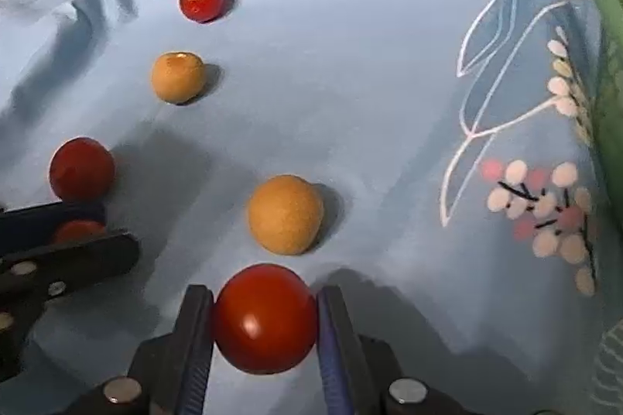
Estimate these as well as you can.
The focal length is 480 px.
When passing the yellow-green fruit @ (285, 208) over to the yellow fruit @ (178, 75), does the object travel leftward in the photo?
yes

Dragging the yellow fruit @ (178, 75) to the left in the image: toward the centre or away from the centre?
away from the centre

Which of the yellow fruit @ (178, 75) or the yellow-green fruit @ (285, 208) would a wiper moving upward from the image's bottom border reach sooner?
the yellow-green fruit

